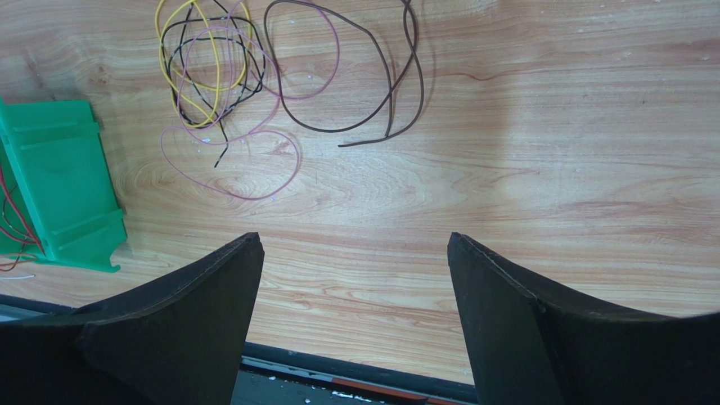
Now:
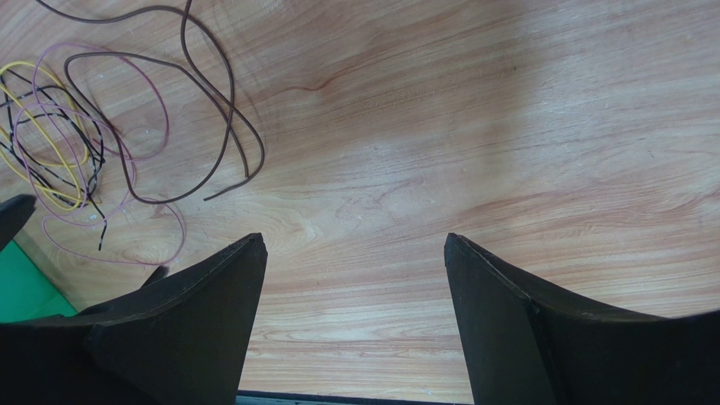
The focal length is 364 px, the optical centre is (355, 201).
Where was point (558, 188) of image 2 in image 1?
[645, 200]
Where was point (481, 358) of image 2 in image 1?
on the gripper
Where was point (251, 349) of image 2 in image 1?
[301, 302]
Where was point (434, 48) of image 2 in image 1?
[588, 73]
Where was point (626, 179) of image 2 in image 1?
[700, 204]
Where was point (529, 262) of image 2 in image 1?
[600, 259]
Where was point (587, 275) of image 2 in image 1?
[645, 279]
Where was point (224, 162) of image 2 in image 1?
[372, 119]
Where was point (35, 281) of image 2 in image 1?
[105, 189]
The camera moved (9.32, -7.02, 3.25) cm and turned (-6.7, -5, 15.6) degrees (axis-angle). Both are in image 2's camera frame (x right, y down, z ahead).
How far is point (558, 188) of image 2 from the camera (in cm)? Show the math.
Match in image 1: (645, 200)
Lens distortion: small
With the camera's turn undone = (645, 200) rotated by (6.7, 5, -15.6) degrees = (689, 65)
Shift in x = 689 − 558 = 131 px
Pixels from centre = 689 − 355 = 334 px
Depth = (focal length × move right − pixels from centre × move ahead) / shift = (364 × 9.32 − 334 × 3.25) / 131 = (3392.48 − 1085.5) / 131 = 2306.98 / 131 = 17.6 cm
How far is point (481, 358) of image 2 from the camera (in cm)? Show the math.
Match in image 1: it moves with the camera, so can't triangulate
Estimated depth ≈ 10.5 cm
